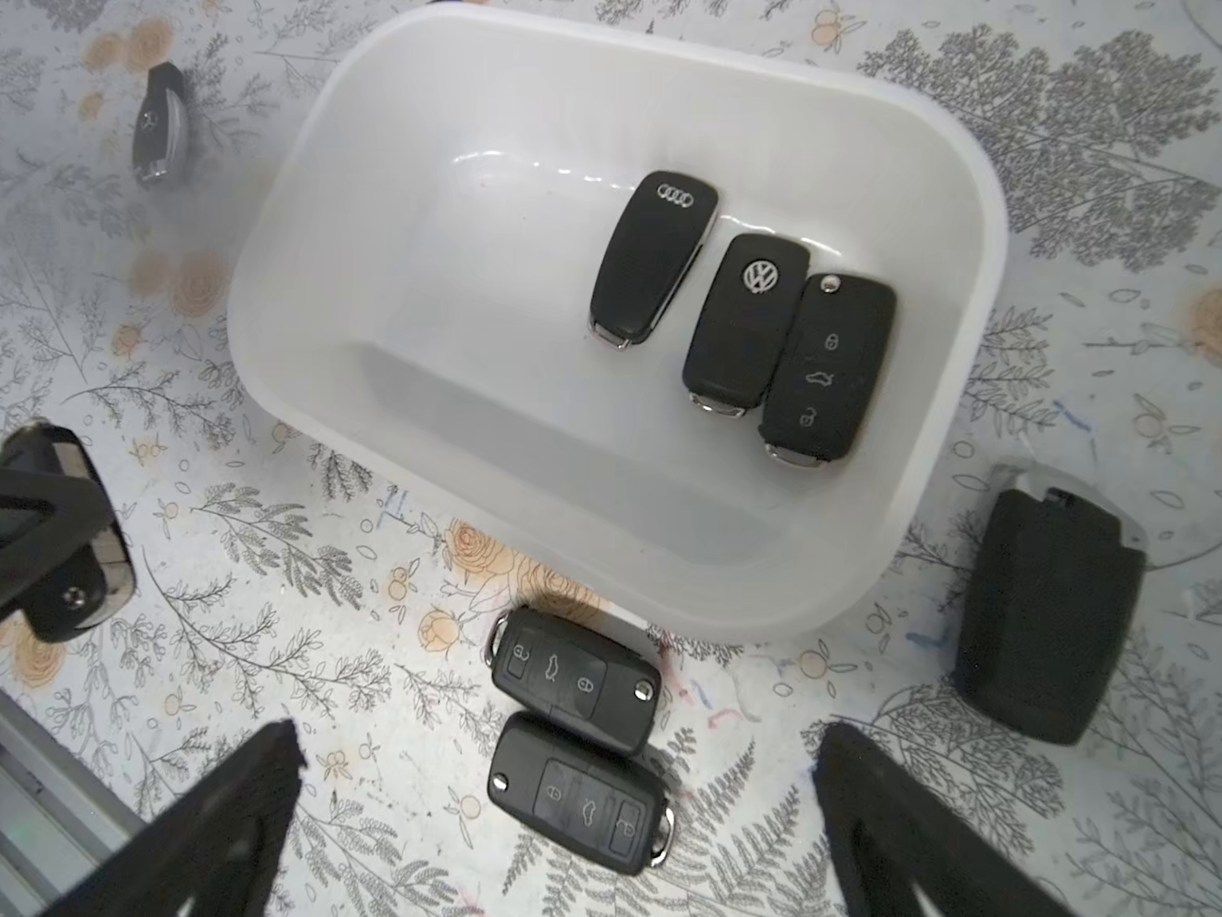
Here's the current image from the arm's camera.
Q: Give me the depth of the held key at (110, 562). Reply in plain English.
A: It's roughly 7 inches from the lens.
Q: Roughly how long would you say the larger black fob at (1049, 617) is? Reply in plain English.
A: I make the larger black fob at (1049, 617) about 3 inches.
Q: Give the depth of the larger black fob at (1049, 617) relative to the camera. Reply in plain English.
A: 7 inches.
